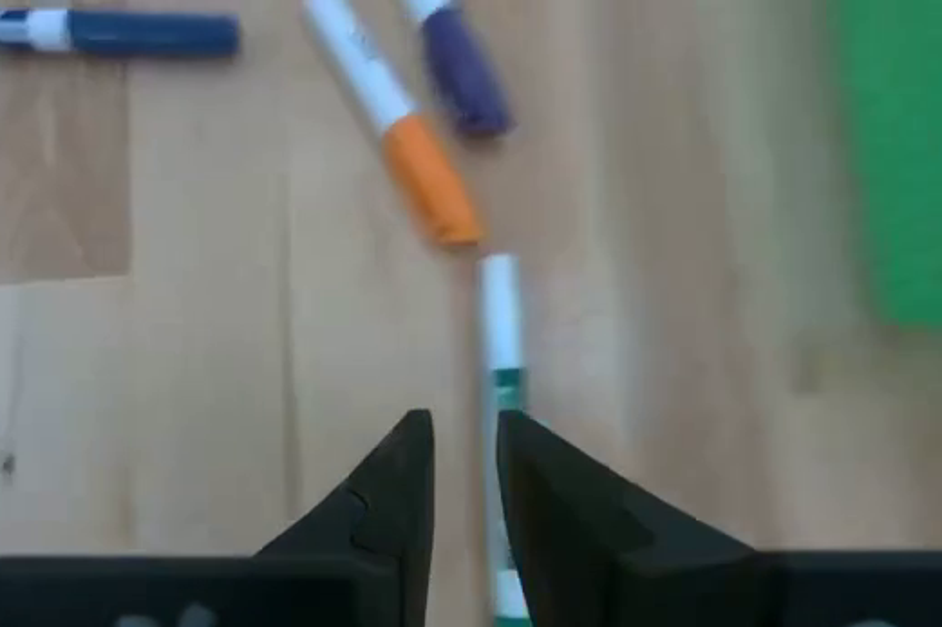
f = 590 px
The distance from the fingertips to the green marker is 4 cm.
